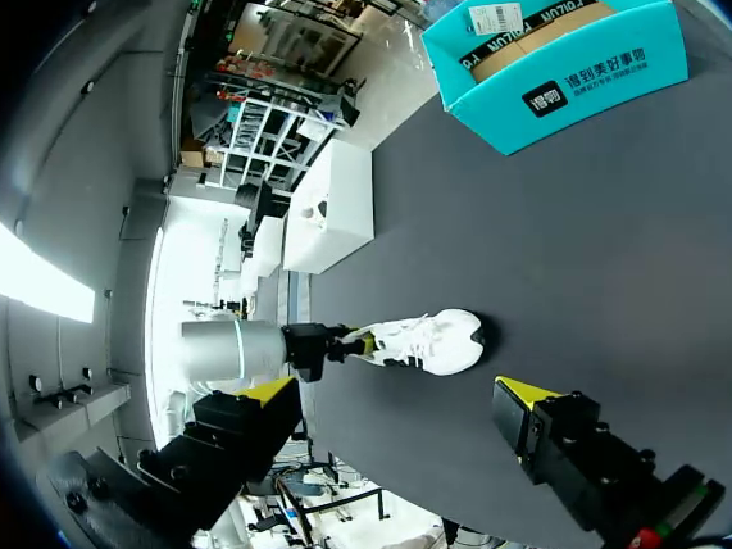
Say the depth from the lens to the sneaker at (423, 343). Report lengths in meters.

roughly 0.404 m

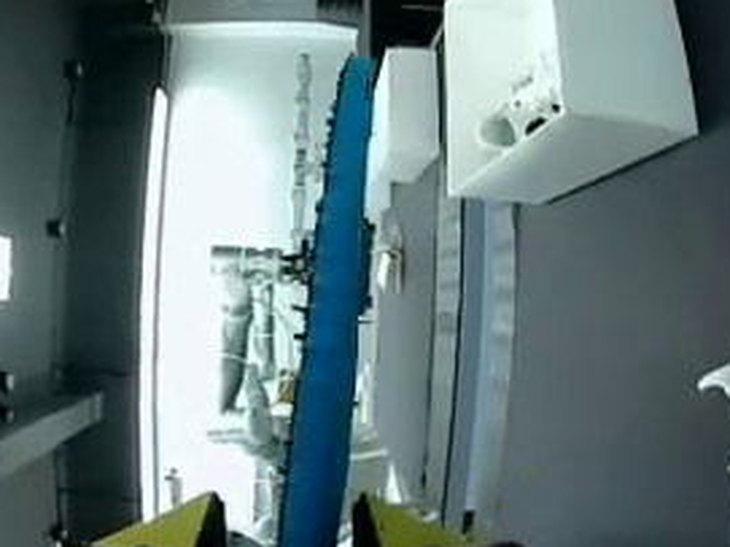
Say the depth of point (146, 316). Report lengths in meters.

roughly 4.651 m

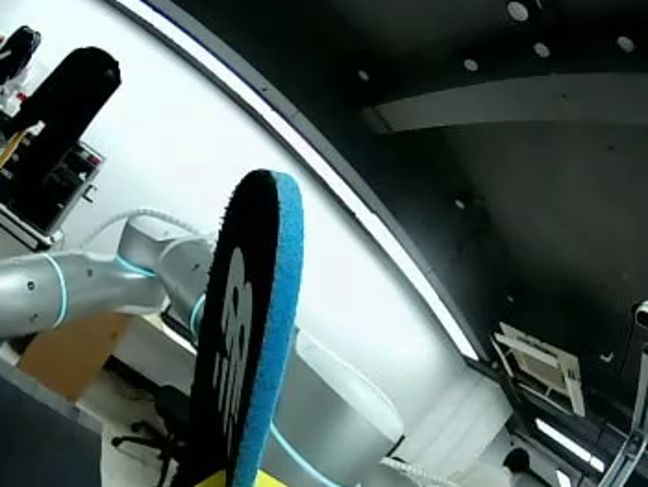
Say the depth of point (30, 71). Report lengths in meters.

roughly 2.324 m

